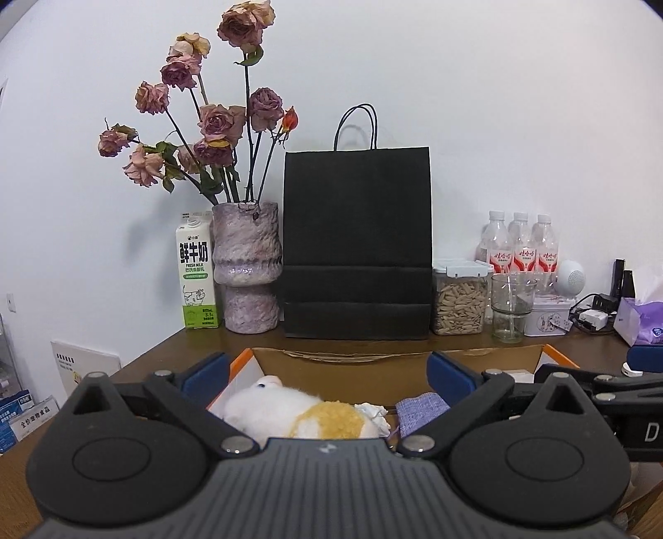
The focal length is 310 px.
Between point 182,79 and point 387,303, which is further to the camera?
point 387,303

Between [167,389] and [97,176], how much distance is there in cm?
90.8

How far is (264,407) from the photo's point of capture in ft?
0.67

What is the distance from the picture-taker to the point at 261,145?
1.958 ft

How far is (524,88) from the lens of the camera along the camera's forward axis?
0.51 m

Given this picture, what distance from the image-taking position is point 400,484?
0.154ft

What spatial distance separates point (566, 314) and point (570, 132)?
438 millimetres

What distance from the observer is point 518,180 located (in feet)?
1.80

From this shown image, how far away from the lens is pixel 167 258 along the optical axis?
676mm

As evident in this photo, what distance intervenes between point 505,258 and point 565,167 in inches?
11.71

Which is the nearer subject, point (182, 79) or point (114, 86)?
point (182, 79)

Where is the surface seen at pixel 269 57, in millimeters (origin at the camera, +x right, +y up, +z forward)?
(-134, 500, 566)

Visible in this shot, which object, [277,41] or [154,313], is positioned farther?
[154,313]

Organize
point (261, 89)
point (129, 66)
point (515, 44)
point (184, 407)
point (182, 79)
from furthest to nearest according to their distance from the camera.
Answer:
point (129, 66)
point (515, 44)
point (261, 89)
point (182, 79)
point (184, 407)

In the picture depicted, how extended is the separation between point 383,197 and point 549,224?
0.39 meters

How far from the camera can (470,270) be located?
1.609 feet

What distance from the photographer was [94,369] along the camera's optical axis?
0.77m

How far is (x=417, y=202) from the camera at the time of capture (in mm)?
480

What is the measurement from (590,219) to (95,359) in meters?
1.46

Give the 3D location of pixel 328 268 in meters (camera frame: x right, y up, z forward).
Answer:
(0.000, 0.016, 0.521)

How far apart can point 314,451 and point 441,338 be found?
50.2 cm

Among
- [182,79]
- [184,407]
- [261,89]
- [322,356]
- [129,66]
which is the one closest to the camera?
[184,407]

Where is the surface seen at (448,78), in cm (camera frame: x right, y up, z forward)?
(26.0, 42.9, 53.0)
